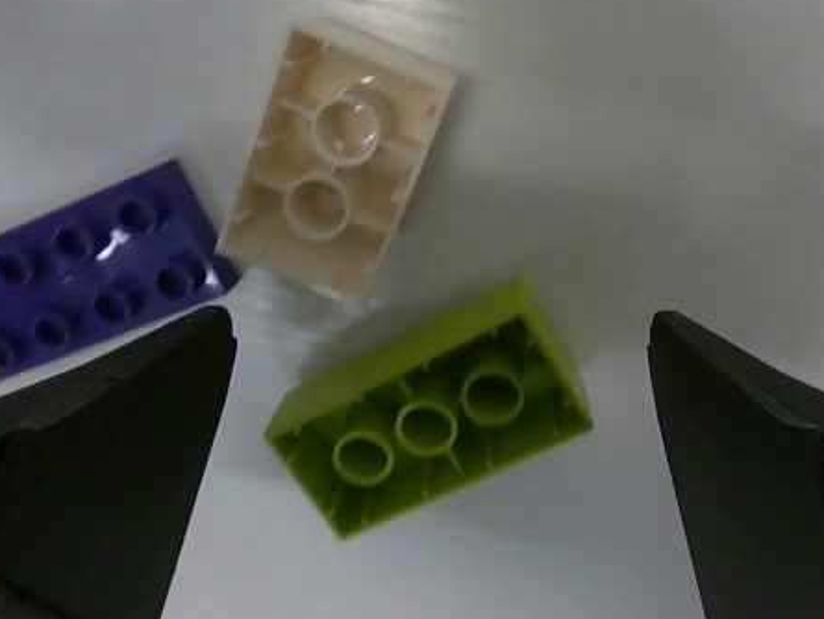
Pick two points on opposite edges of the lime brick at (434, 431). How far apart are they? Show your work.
Actual size ≈ 3.5 cm
Endpoints: (389, 341), (462, 487)
Size in pixels = sqrt((462 - 389)^2 + (487 - 341)^2) = 163 px
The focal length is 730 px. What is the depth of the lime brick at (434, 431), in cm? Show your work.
Distance = focal length * actual size / size in pixels = 730 * 3.5 / 163 = 15.7 cm
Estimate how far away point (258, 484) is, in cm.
18.6
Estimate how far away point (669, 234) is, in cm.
16.0
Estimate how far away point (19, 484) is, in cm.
8.0
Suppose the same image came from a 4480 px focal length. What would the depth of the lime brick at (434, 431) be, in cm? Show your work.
Distance = focal length * actual size / size in pixels = 4480 * 3.5 / 163 = 96.2 cm
